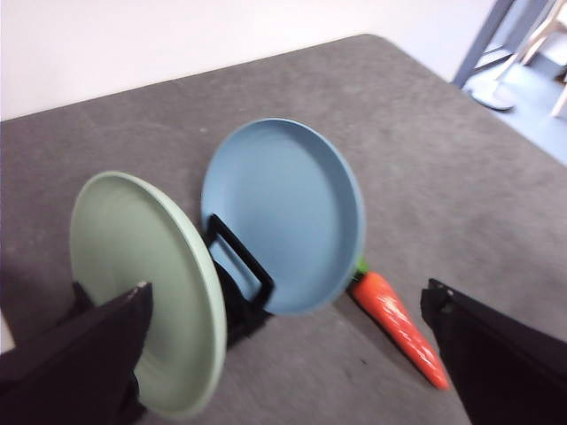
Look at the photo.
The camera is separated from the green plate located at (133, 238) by 33 cm.
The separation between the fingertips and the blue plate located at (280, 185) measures 30 cm.
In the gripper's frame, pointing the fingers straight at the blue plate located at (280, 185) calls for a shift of 1 cm left and 5 cm down.
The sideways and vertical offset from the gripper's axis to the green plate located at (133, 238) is 13 cm left and 6 cm down.
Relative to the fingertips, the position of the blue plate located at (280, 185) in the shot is higher.
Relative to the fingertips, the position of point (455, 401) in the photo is lower.
